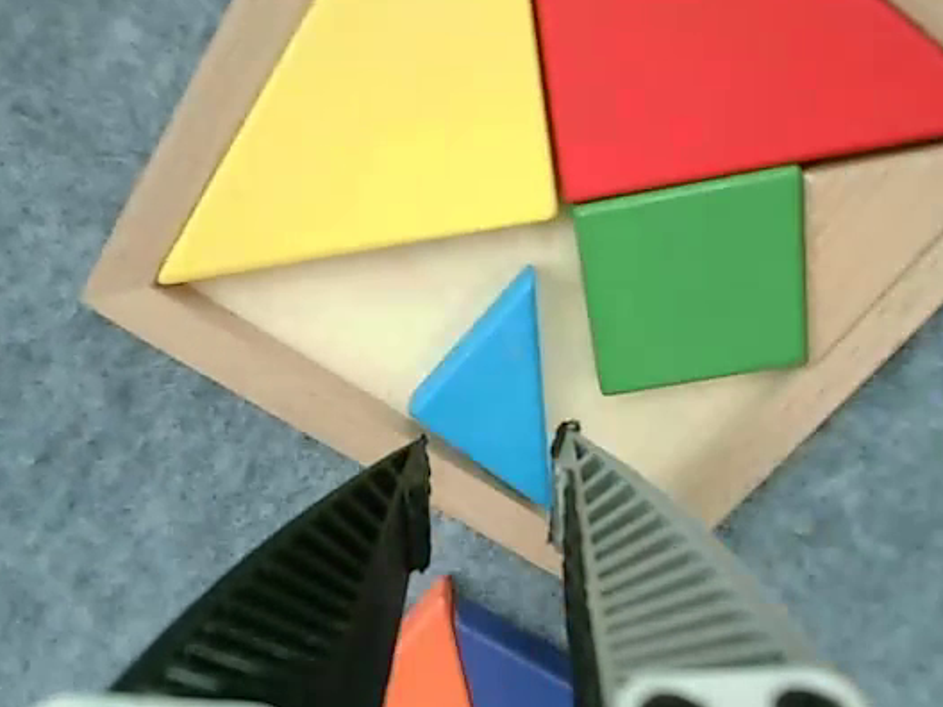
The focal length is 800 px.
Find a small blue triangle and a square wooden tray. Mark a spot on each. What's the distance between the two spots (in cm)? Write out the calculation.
Small blue triangle: pixel (492, 390), depth: about 14.3 cm
Square wooden tray: pixel (261, 366), depth: about 14.4 cm
Gap across the image: about 4.1 cm
Depth gap = 14.4 - 14.3 = 0.1 cm
Distance = sqrt(gap across the image^2 + depth gap^2) = sqrt(4.1^2 + 0.1^2) = 4.1 cm
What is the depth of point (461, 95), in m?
0.122
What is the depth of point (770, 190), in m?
0.126
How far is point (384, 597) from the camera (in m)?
0.107
